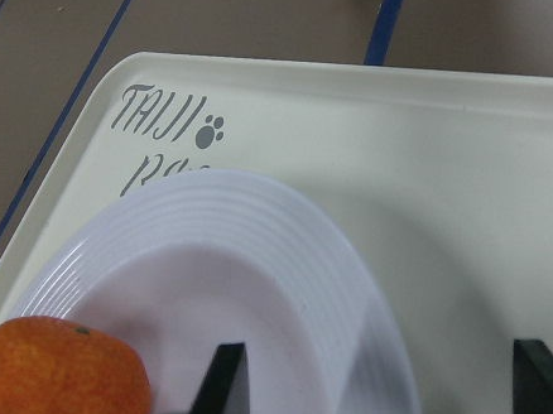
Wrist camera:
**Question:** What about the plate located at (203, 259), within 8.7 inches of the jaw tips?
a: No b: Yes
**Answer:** b

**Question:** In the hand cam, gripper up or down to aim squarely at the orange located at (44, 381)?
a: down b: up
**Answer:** a

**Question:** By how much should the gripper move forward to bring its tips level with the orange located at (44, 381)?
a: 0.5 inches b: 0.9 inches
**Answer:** b

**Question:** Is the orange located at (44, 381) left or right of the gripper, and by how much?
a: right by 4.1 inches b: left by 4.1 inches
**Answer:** b

